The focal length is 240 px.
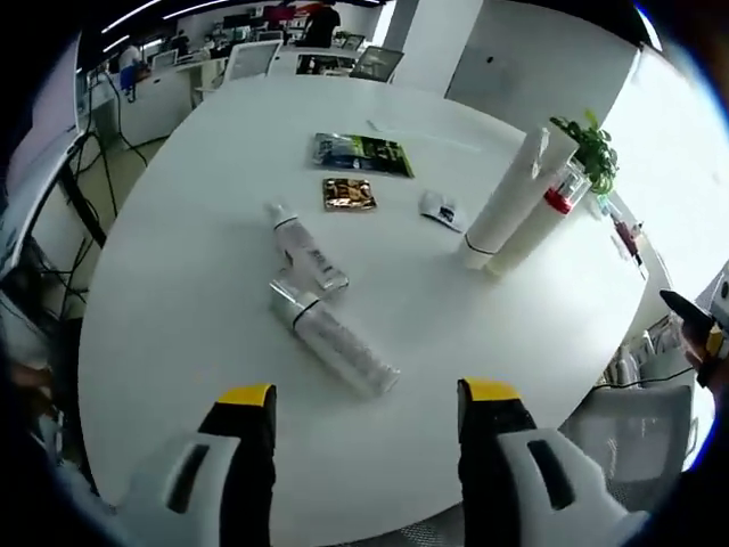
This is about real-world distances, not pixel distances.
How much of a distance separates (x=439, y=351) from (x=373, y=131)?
41.7 centimetres

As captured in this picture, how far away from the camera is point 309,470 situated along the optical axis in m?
0.127

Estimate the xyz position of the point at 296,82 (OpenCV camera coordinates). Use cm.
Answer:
(-24.1, -63.6, 58.7)

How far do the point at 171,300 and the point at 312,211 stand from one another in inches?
7.11

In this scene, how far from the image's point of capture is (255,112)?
1.319 feet

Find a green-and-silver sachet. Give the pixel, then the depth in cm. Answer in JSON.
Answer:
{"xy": [362, 153], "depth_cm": 35.1}

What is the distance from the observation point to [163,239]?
0.197 m

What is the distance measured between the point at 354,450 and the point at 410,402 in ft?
0.195

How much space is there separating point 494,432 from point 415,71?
3037 mm

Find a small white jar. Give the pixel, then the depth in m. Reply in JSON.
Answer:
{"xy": [442, 210], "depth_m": 0.311}

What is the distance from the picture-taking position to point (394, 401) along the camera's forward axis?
171 mm

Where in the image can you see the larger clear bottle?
(333, 337)

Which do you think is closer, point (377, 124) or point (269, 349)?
point (269, 349)

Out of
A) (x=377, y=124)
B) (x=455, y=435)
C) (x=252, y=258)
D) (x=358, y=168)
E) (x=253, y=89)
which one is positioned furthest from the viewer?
(x=253, y=89)

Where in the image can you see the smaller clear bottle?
[304,248]

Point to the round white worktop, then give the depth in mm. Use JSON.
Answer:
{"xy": [194, 342], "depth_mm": 156}

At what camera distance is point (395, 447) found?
0.490 ft

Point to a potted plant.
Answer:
(590, 147)

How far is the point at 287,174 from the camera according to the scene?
290mm

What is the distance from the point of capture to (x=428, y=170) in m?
0.375

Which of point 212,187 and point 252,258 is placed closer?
point 252,258

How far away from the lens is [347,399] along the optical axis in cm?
16.5

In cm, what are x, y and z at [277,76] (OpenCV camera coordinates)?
(-34.4, -73.9, 62.7)
